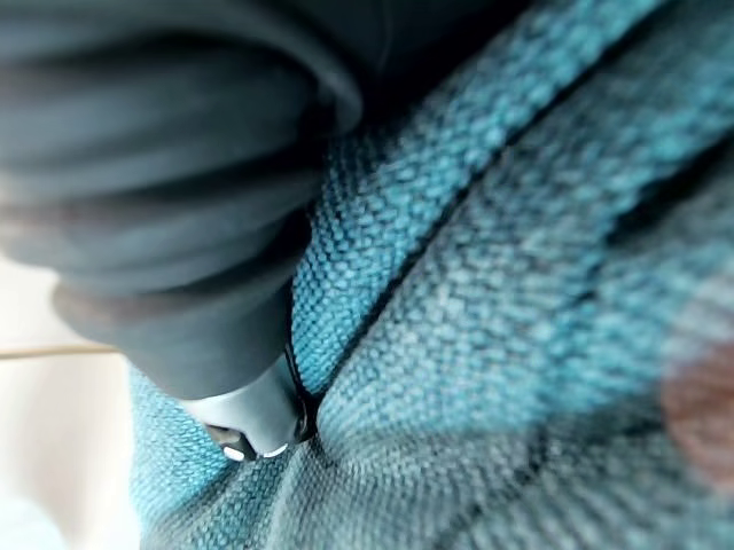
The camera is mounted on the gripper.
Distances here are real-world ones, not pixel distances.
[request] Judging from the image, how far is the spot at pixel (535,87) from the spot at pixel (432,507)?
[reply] That's roughly 2.1 inches.
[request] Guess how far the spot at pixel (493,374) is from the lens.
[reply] It's roughly 1.7 inches from the lens.
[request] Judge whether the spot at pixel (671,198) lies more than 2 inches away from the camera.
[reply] no
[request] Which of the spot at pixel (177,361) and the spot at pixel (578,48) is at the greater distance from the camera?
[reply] That's the spot at pixel (177,361).
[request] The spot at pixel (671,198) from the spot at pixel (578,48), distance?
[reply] I'd say 0.7 inches.
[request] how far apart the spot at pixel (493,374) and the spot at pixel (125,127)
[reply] It comes to 2.0 inches.
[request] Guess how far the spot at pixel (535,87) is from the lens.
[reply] It's 1.5 inches away.
